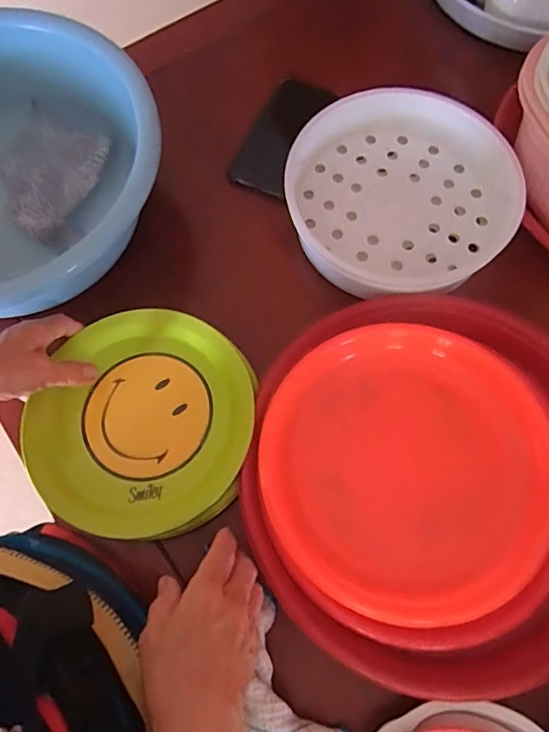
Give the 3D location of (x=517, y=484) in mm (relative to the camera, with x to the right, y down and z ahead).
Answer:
(198, 96, 416)

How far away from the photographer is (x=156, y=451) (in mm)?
440

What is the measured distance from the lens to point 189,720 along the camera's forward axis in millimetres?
276

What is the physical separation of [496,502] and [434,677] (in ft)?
0.458

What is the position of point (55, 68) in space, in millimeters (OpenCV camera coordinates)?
(-224, -305, 524)

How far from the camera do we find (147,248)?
564mm

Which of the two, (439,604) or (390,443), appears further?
(390,443)

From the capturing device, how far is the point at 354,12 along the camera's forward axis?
2.262 ft

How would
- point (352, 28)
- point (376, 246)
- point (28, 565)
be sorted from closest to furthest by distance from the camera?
point (28, 565)
point (376, 246)
point (352, 28)

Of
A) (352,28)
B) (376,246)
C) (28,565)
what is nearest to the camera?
(28,565)

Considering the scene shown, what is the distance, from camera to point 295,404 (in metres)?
0.440

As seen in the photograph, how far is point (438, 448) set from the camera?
439 millimetres

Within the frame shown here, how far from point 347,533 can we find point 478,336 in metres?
0.212

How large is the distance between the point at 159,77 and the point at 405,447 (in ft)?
1.734

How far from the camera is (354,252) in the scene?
515 millimetres

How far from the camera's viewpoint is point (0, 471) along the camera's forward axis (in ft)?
4.175

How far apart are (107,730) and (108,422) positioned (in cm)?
23.2

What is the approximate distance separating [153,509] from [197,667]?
5.80 inches

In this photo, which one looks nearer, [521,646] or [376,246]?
[521,646]

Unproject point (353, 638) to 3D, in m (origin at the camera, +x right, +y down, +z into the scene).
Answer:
(0.060, 0.207, 0.390)

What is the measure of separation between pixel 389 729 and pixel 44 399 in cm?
38.3

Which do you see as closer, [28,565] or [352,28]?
[28,565]

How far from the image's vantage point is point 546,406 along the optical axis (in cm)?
44.2
